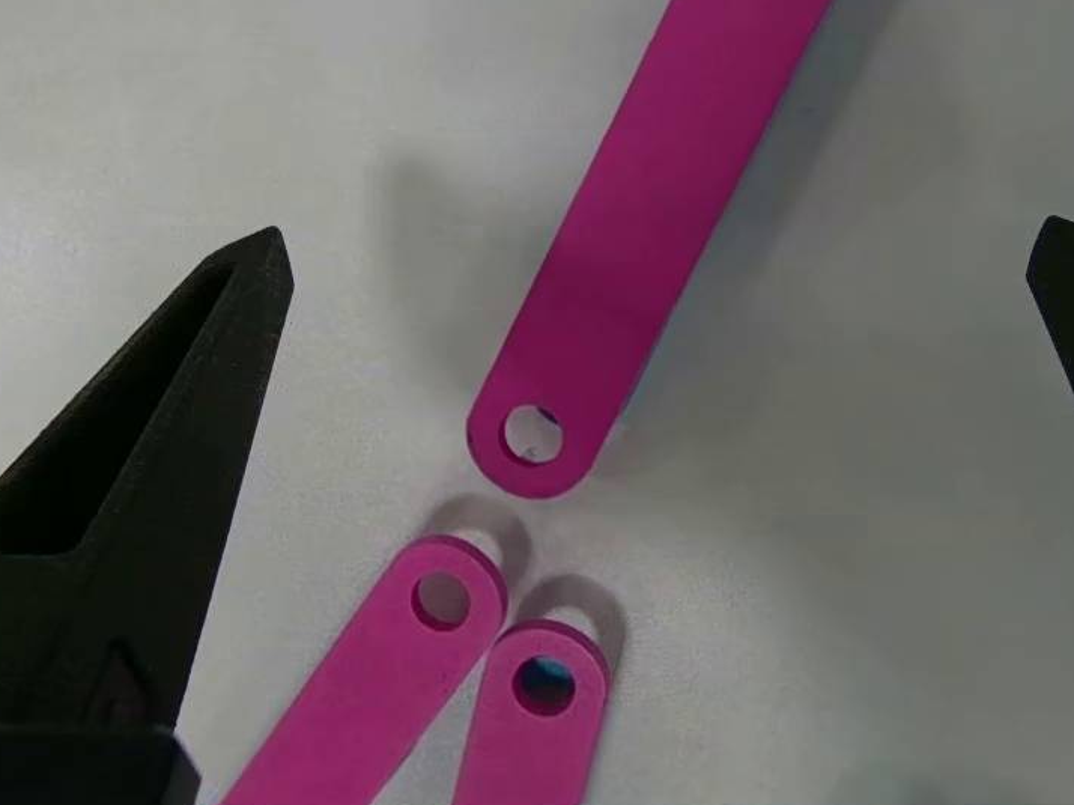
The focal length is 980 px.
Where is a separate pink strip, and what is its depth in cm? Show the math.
Position in the image: (536, 732)
Edges: (473, 711), (596, 740)
Span in the image = sqrt((596 - 473)**2 + (740 - 711)**2) = 126 px
Physical span ~ 1.9 cm
Distance from the camera = focal length * physical span / span in the image = 980 * 1.9 / 126 = 14.8 cm
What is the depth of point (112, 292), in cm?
16.8
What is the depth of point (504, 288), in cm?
15.7
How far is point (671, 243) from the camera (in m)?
0.141
